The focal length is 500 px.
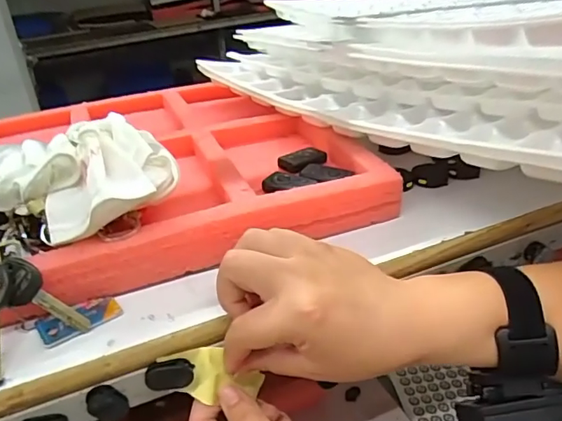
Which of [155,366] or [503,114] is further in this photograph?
[503,114]

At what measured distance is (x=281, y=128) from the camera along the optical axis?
0.515 meters

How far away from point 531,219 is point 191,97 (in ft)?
1.346

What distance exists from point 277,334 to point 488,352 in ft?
0.419

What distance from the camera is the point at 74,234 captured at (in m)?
0.317

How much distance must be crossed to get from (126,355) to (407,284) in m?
0.176

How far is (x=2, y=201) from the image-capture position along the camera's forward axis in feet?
1.081

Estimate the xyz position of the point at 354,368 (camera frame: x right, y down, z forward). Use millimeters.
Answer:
(43, 91, 290)

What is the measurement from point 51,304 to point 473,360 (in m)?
0.257

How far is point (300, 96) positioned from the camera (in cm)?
53.7

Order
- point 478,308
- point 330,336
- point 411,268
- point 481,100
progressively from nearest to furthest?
point 330,336, point 478,308, point 411,268, point 481,100

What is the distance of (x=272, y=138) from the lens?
51.7 centimetres

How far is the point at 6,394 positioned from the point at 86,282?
0.258 ft

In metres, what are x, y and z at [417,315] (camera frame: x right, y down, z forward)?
(0.080, 0.062, 0.295)

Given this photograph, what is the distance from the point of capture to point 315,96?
525 millimetres

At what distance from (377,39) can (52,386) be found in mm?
366

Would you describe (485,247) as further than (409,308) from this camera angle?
Yes

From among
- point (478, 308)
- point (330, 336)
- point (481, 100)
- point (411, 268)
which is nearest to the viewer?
point (330, 336)

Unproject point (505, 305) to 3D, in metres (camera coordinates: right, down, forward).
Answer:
(0.135, 0.057, 0.304)

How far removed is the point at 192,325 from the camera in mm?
309

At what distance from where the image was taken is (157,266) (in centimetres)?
33.6

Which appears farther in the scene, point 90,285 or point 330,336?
point 90,285

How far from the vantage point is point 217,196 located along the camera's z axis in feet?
1.324
